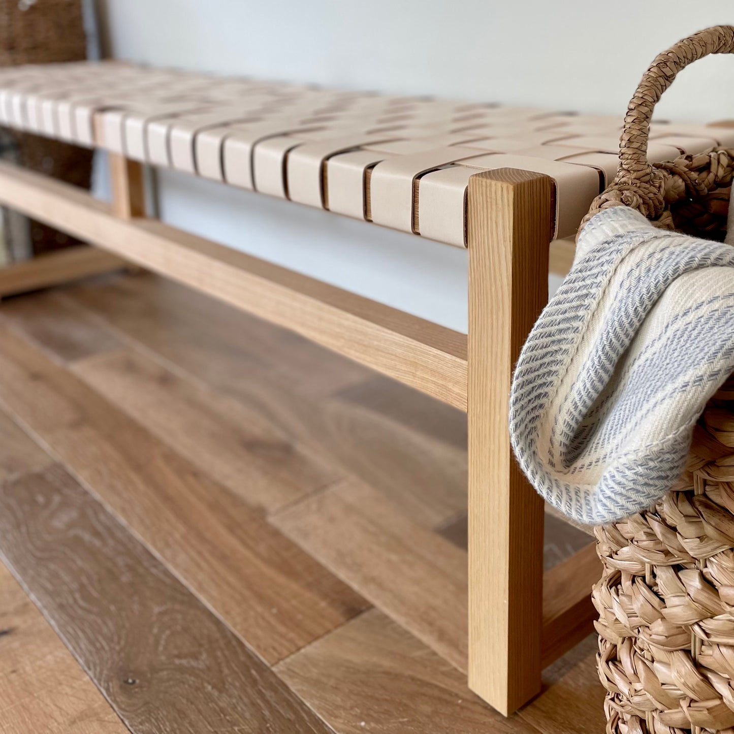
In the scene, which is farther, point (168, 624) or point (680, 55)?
point (168, 624)

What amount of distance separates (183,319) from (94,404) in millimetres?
366

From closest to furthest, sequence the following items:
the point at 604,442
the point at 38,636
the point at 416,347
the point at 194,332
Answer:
the point at 604,442 → the point at 416,347 → the point at 38,636 → the point at 194,332

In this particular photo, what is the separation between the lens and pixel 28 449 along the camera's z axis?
1.11m

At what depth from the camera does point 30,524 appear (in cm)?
94

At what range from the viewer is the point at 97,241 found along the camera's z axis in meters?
1.09

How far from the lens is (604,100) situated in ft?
3.05

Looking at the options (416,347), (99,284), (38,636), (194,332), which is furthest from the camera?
(99,284)

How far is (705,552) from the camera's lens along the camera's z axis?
1.37ft

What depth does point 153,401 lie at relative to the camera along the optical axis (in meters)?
1.24

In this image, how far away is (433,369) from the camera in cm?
62

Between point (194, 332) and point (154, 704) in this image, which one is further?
point (194, 332)

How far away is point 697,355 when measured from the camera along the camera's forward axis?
37 cm

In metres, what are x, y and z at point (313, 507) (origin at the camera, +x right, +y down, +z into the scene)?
(-0.07, 0.17, 0.96)

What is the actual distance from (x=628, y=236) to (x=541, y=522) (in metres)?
0.27

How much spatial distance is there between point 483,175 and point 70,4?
1525 millimetres

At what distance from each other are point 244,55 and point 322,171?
0.87 m

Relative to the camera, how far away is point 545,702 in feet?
2.19

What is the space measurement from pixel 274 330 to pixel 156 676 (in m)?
0.87

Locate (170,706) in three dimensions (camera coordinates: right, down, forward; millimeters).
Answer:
(-166, 288, 670)

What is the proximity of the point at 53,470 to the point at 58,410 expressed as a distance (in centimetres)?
19

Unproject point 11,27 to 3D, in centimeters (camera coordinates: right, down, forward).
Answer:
(-72, -69, 161)

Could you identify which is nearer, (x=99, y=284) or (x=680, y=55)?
(x=680, y=55)
